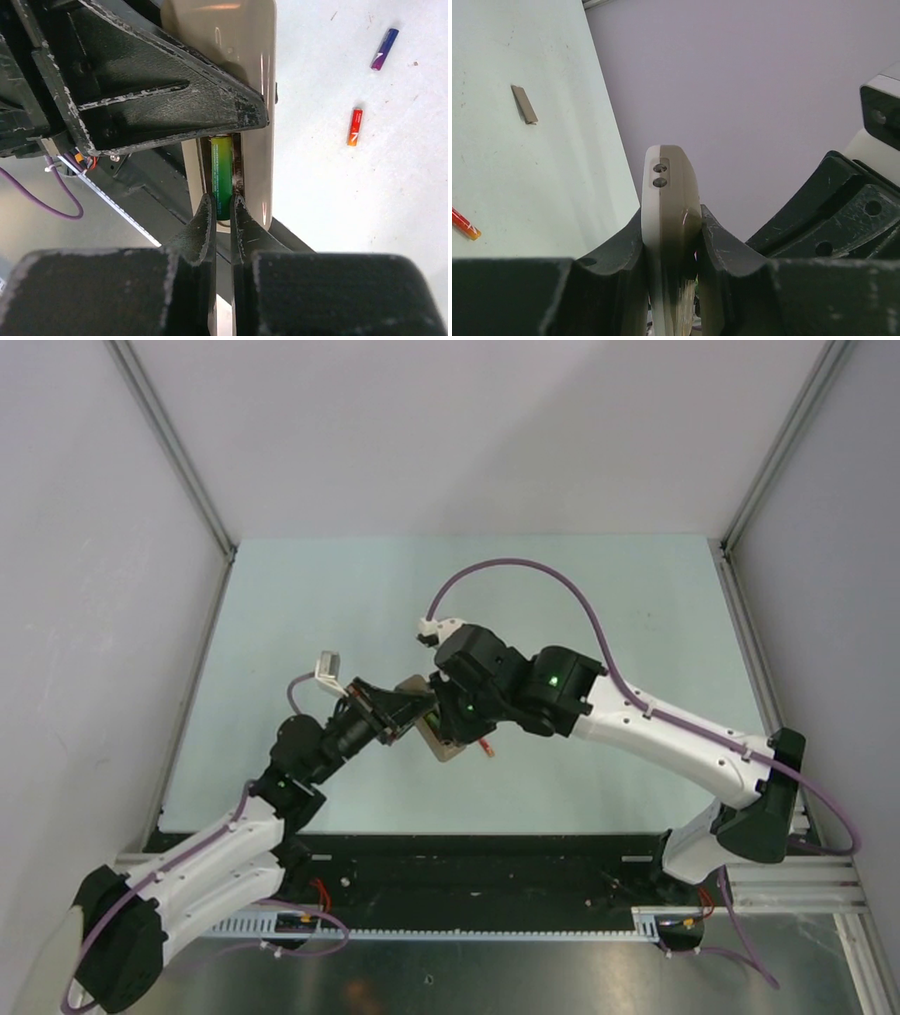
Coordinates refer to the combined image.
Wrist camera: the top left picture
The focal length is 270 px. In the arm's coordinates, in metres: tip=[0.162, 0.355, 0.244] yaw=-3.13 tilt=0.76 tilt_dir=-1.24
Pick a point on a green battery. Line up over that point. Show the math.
Green battery: at (222, 175)
Where the gripper would land: (276, 154)
Gap right in the image ≈ 0.001 m
Gap up in the image ≈ 0.016 m, ignoring height (the point only appears below the landing spot because of the viewpoint)
Image right, in the arm's axes = (cos(yaw), sin(yaw)) = (cos(-3.13), sin(-3.13)) = (-1.000, -0.012)
Image up, in the arm's axes = (-sin(yaw), cos(yaw)) = (0.012, -1.000)
Move = gap right × image right + gap up × image up = 0.001 × (-1.000, -0.012) + 0.016 × (0.012, -1.000) = (-0.001, -0.016) m
Target = tip + move = (0.162, 0.355) + (-0.001, -0.016) = (0.161, 0.339) m
Distance to move = √((-0.001)² + (-0.016)²) = 0.016 m
Lined up already (within 0.02 m)? 0.016 < 0.02, so yes
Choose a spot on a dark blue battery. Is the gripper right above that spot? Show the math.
Dark blue battery: at (384, 49)
Where the gripper would land: (276, 154)
Gap right in the image ≈ 0.117 m
Gap up in the image ≈ 0.121 m
Image right, in the arm's axes = (cos(yaw), sin(yaw)) = (cos(-3.13), sin(-3.13)) = (-1.000, -0.012)
Image up, in the arm's axes = (-sin(yaw), cos(yaw)) = (0.012, -1.000)
Move = gap right × image right + gap up × image up = 0.117 × (-1.000, -0.012) + 0.121 × (0.012, -1.000) = (-0.116, -0.122) m
Target = tip + move = (0.162, 0.355) + (-0.116, -0.122) = (0.046, 0.233) m
Distance to move = √((-0.116)² + (-0.122)²) = 0.168 m
Lined up (within 0.02 m)? 0.168 ≥ 0.02, so no
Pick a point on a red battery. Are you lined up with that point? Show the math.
Red battery: at (355, 126)
Where the gripper would land: (276, 154)
Gap right in the image ≈ 0.093 m
Gap up in the image ≈ 0.036 m
Image right, in the arm's axes = (cos(yaw), sin(yaw)) = (cos(-3.13), sin(-3.13)) = (-1.000, -0.012)
Image up, in the arm's axes = (-sin(yaw), cos(yaw)) = (0.012, -1.000)
Move = gap right × image right + gap up × image up = 0.093 × (-1.000, -0.012) + 0.036 × (0.012, -1.000) = (-0.093, -0.037) m
Target = tip + move = (0.162, 0.355) + (-0.093, -0.037) = (0.069, 0.318) m
Distance to move = √((-0.093)² + (-0.037)²) = 0.100 m
Lined up (within 0.02 m)? 0.100 ≥ 0.02, so no
